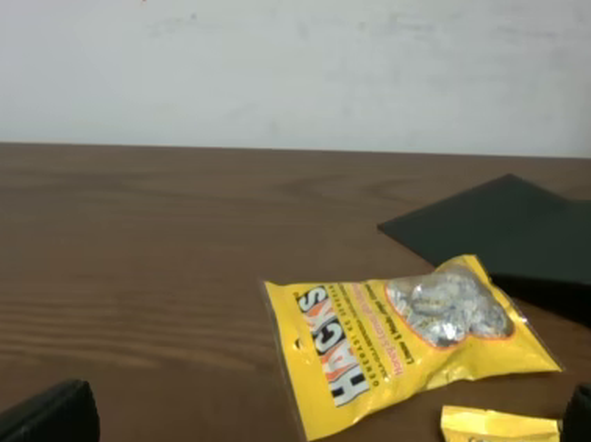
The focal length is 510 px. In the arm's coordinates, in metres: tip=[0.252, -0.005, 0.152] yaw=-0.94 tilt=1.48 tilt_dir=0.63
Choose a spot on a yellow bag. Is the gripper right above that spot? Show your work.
Yellow bag: pixel (382, 338)
Spot straight below the gripper: below the image
Gap right in the image ≈ 0.038 m
Gap up in the image ≈ 0.160 m
Image right, in the arm's axes = (cos(yaw), sin(yaw)) = (cos(-0.94), sin(-0.94)) = (0.590, -0.808)
Image up, in the arm's axes = (-sin(yaw), cos(yaw)) = (0.808, 0.590)
Move = gap right × image right + gap up × image up = 0.038 × (0.590, -0.808) + 0.160 × (0.808, 0.590) = (0.152, 0.064) m
New position = tip + move = (0.252, -0.005) + (0.152, 0.064) = (0.404, 0.059) m
Length of the move = √(0.152² + 0.064²) = 0.165 m
Lined up (within 0.02 m)? 0.165 ≥ 0.02, so no
